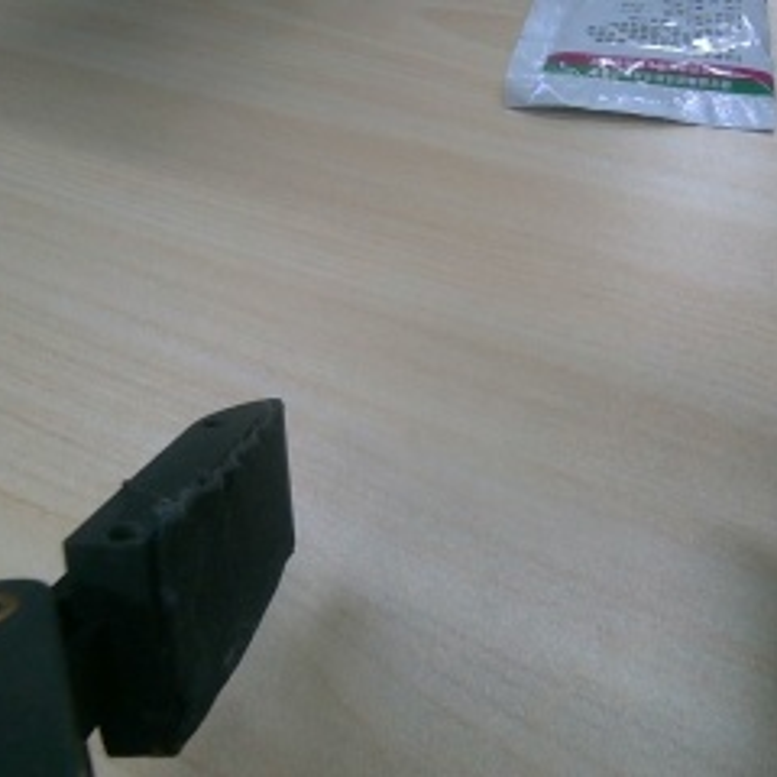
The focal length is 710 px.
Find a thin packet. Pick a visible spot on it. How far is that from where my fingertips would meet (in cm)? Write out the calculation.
Where the fingertips would meet: pixel (539, 442), depth ≈ 11.2 cm
Thin packet: pixel (645, 56), depth ≈ 18.4 cm
Ahead = object depth - fingertip depth = 18.4 - 11.2 = 7.2 cm
Right of the fingertips ≈ 3.4 cm
Down from the fingertips ≈ -9.6 cm
Straight-line distance = √(ahead² + right² + down²) = √(7.2² + 3.4² + (-9.6)²) = 12.5 cm
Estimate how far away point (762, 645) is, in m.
0.10
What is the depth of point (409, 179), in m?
0.17
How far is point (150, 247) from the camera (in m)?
0.16
